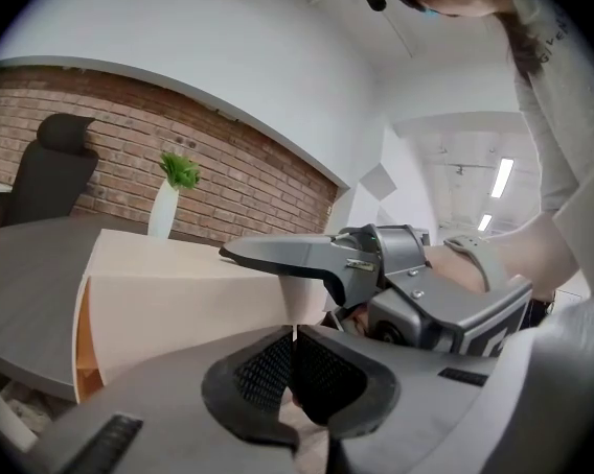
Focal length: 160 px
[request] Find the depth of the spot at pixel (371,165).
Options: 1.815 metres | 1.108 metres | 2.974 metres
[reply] 1.108 metres
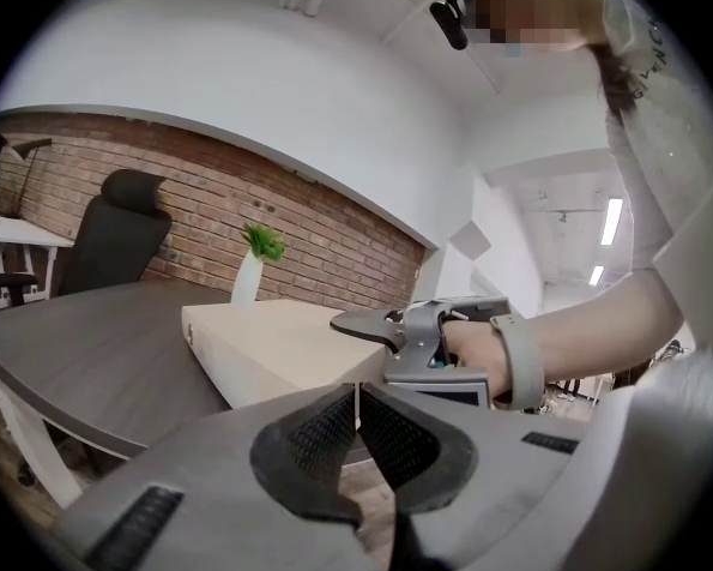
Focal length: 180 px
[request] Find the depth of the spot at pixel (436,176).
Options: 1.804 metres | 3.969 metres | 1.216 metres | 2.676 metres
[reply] 1.216 metres
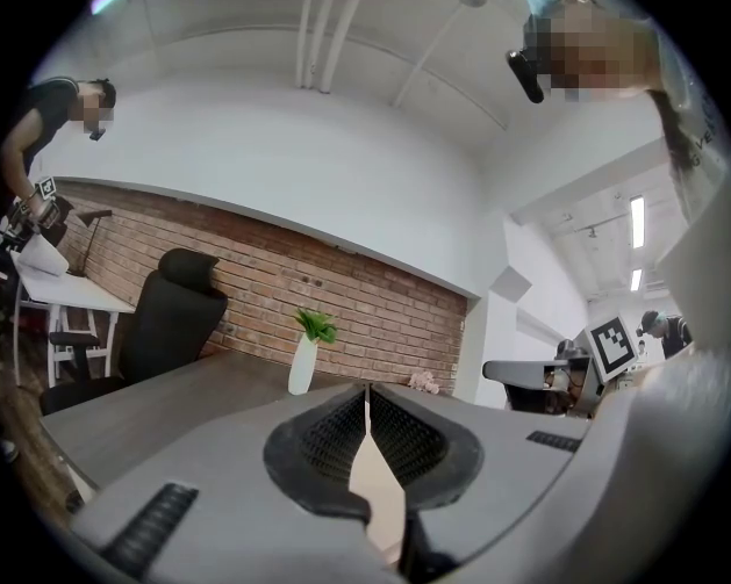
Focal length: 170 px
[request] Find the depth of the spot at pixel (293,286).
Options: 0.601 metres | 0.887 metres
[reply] 0.887 metres
